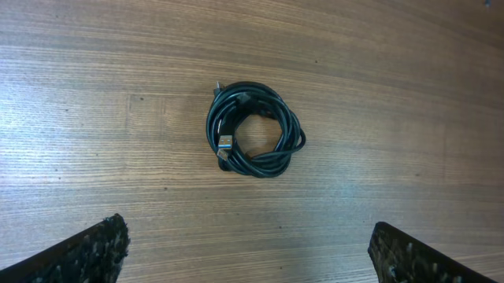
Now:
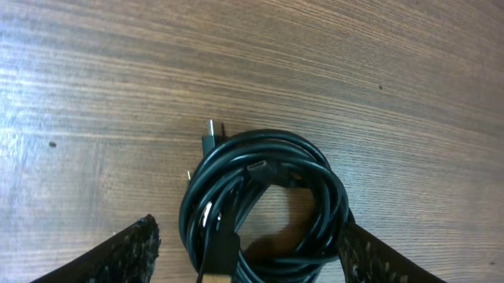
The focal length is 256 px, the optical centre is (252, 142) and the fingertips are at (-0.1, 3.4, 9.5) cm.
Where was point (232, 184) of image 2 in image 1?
[230, 109]
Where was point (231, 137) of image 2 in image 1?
[228, 86]
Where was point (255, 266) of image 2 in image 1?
[248, 158]
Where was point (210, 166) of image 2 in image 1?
[219, 99]
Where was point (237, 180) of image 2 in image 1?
[233, 107]
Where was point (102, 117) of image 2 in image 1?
[163, 85]
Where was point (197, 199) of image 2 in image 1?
[213, 117]
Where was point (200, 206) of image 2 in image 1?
[215, 121]
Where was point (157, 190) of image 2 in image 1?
[192, 121]
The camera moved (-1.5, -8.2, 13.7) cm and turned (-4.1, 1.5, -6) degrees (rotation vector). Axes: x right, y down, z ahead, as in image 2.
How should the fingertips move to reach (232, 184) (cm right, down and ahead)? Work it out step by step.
Same point in image 1: (230, 109)
Lens distortion: small
Without the rotation = (230, 109) rotated by (4.1, -1.5, 6) degrees = (228, 88)
Parallax in y = 88 - 184 = -96 px
Pixels from centre = 88 - 142 = -54 px
Depth = (focal length * move down - pixels from centre * move ahead) / parallax = (256 * (-8.2) - (-54) * 13.7) / (-96) = (-2099.2 - (-739.8)) / (-96) = -1359.4 / (-96) = 14.2 cm
Right of the camera = (x - centre x) * depth / focal length = (232 - 252) * 14.2 / 256 = -1.1 cm
Down from the camera = (y - centre y) * depth / focal length = (184 - 142) * 14.2 / 256 = 2.3 cm
From the fingertips = (right, down, depth) - fingertips = (-1.1, 2.3, 14.2) - (-0.1, 3.4, 9.5) = (-1.0, -1.1, 4.7) cm
If I closed now, would that point be between the fingertips? no
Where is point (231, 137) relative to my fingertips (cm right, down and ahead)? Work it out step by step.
Same point in image 1: (228, 86)
Lens distortion: small
Without the rotation = (228, 86) rotated by (4.1, -1.5, 6) degrees = (228, 64)
Parallax in y = 64 - 137 = -73 px
Pixels from centre = 64 - 142 = -78 px
Depth = (focal length * move down - pixels from centre * move ahead) / parallax = (256 * (-8.2) - (-78) * 13.7) / (-73) = (-2099.2 - (-1068.6)) / (-73) = -1030.6 / (-73) = 14.1 cm
Right of the camera = (x - centre x) * depth / focal length = (231 - 252) * 14.1 / 256 = -1.2 cm
Down from the camera = (y - centre y) * depth / focal length = (137 - 142) * 14.1 / 256 = -0.3 cm
From the fingertips = (right, down, depth) - fingertips = (-1.2, -0.3, 14.1) - (-0.1, 3.4, 9.5) = (-1.1, -3.7, 4.6) cm
If I closed now, would that point be between the fingertips? no
